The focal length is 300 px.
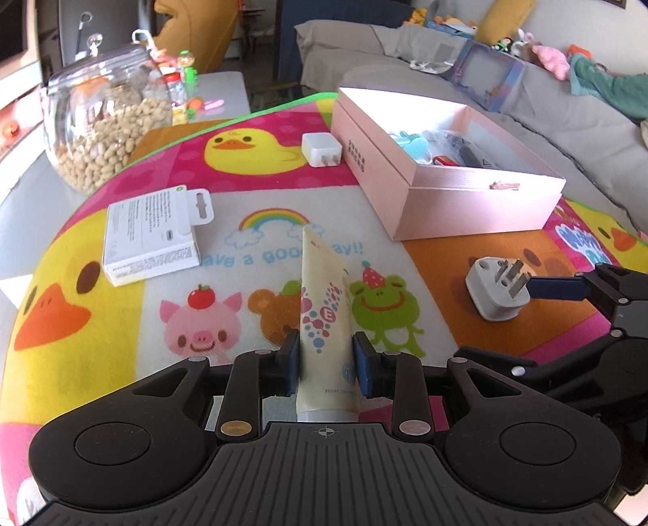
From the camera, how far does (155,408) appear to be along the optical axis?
60 millimetres

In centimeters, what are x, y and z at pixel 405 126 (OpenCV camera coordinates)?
(10.6, -18.6, 36.1)

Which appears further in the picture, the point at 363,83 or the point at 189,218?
the point at 363,83

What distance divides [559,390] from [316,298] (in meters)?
0.124

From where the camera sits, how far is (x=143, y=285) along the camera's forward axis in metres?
0.179

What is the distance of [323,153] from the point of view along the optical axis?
0.293 meters

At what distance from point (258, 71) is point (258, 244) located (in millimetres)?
3085

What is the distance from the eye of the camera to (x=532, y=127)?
0.870 m

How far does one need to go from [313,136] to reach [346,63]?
3.965 feet

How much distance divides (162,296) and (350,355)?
0.127 m

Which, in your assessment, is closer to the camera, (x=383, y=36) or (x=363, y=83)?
(x=363, y=83)

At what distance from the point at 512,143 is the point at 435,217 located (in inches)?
7.43

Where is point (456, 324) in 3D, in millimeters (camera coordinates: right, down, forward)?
(88, 38, 186)

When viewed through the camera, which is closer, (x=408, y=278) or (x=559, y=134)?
(x=408, y=278)

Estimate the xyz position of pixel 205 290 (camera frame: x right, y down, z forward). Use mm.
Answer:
(-77, 15, 185)

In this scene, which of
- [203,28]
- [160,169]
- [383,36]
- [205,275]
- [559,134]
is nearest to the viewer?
[205,275]

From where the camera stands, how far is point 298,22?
5.144ft

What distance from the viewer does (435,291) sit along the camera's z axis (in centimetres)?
20.5

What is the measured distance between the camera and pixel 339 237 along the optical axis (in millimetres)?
232

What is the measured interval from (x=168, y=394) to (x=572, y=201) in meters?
0.608

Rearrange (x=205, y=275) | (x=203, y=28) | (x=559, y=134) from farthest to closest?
(x=203, y=28), (x=559, y=134), (x=205, y=275)

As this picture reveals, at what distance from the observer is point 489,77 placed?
37.72 inches

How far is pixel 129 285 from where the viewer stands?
0.582ft
